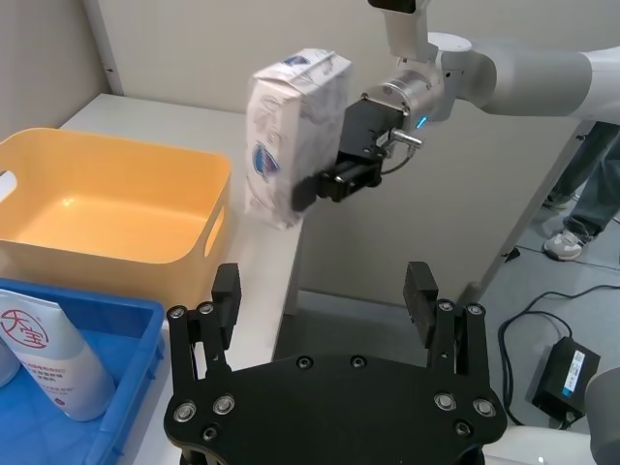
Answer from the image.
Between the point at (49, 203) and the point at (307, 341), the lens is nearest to the point at (49, 203).
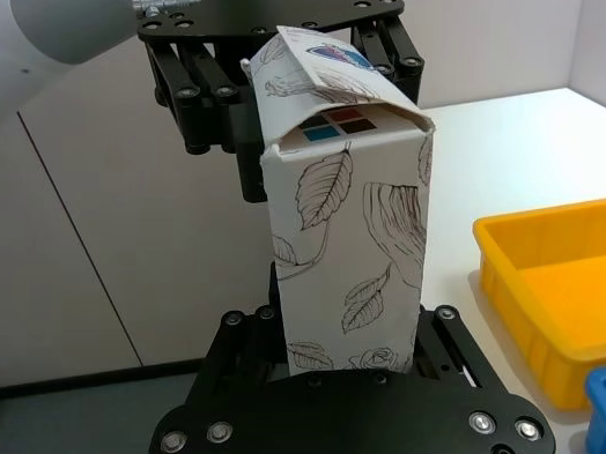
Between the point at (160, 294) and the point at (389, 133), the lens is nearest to the point at (389, 133).
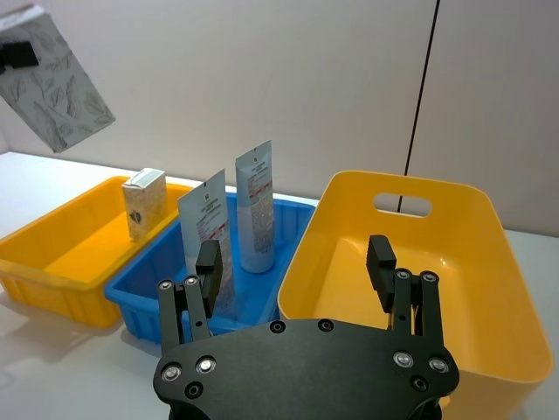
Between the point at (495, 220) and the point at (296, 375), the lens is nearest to the point at (296, 375).
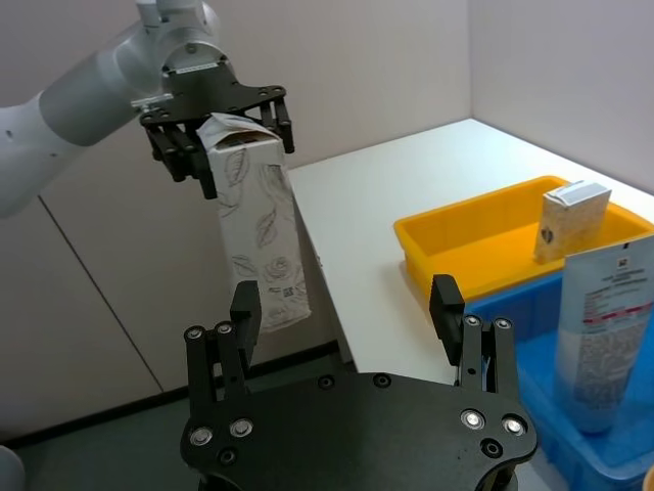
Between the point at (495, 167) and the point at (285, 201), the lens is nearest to the point at (285, 201).
